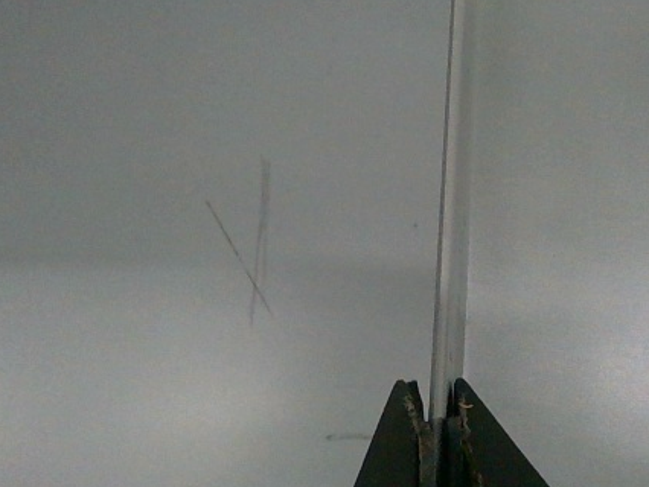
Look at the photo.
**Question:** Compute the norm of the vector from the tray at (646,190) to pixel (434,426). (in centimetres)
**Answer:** 6.6

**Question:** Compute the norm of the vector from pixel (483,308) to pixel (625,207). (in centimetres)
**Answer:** 3.5

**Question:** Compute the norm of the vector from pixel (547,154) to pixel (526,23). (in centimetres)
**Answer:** 3.1

